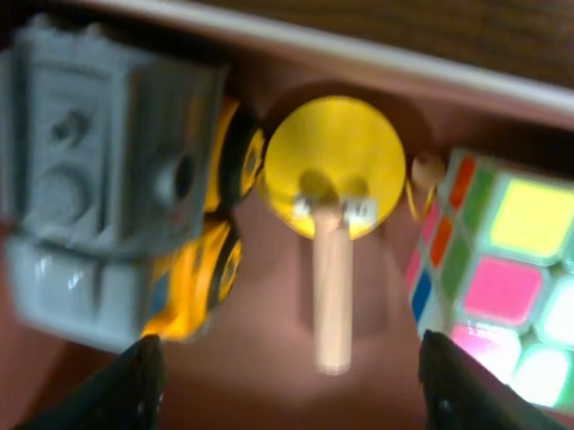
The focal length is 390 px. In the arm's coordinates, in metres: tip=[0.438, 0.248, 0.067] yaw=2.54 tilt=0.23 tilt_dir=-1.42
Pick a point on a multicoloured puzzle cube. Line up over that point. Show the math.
Multicoloured puzzle cube: at (537, 280)
Going straight down, the gripper lands at: (310, 254)
Gap right in the image ≈ 0.060 m
Gap up in the image ≈ 0.018 m (measured in the arm's xy plane; from this camera angle, the point appears below the landing spot)
Image right, in the arm's axes = (cos(yaw), sin(yaw)) = (cos(2.54), sin(2.54)) = (-0.824, 0.566)
Image up, in the arm's axes = (-sin(yaw), cos(yaw)) = (-0.566, -0.824)
Move = gap right * image right + gap up * image up = 0.060 * (-0.824, 0.566) + 0.018 * (-0.566, -0.824) = (-0.060, 0.019) m
Goal = tip + move = (0.438, 0.248) + (-0.060, 0.019) = (0.378, 0.267) m
Distance to move = sqrt((-0.060)^2 + 0.019^2) = 0.063 m
Lined up before the move (within 0.02 m)? 0.063 >= 0.02, so no
